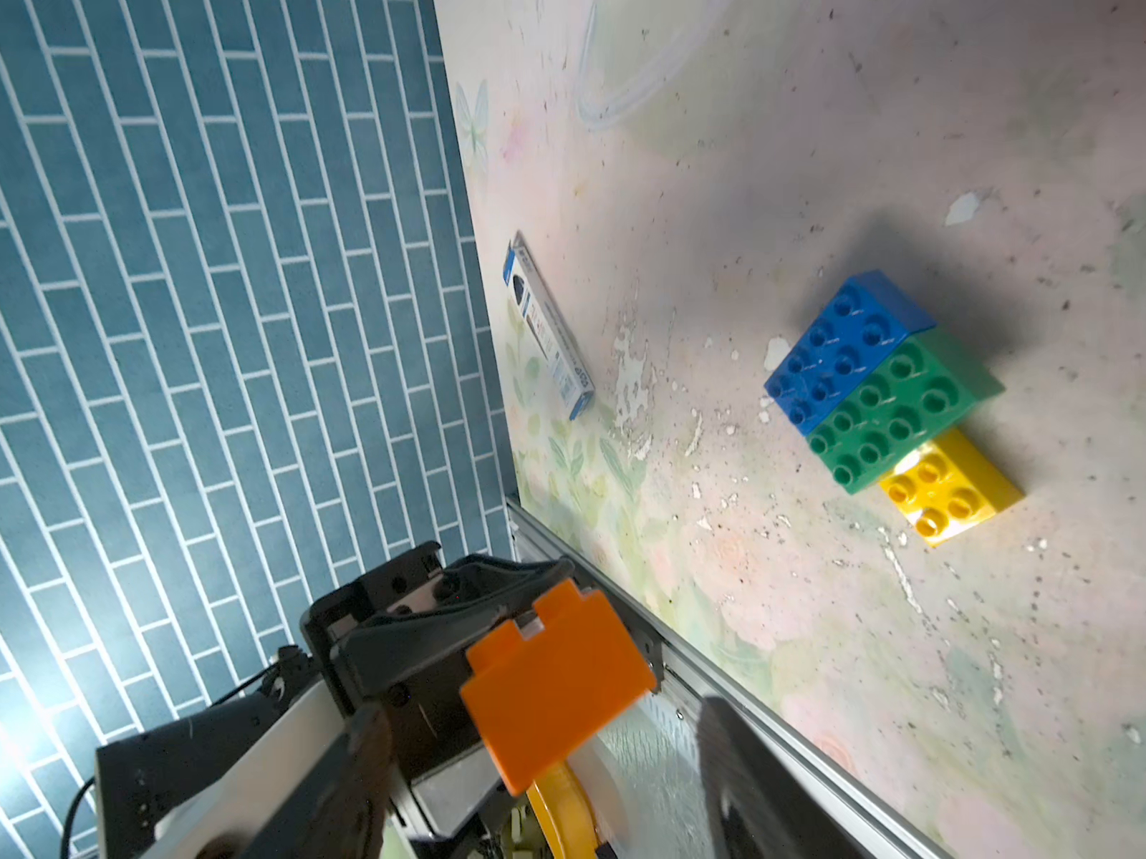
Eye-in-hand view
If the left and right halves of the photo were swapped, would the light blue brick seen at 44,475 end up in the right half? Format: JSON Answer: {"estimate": "yes"}
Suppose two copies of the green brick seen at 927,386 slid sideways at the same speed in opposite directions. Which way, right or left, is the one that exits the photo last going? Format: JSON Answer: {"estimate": "left"}
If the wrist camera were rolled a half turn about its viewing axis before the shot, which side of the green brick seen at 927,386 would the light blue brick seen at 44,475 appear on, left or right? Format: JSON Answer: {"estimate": "right"}
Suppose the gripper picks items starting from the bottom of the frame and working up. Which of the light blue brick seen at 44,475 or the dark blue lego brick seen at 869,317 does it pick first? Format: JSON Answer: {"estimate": "the light blue brick"}
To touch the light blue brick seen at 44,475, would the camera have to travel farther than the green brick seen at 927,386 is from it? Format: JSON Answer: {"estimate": "yes"}
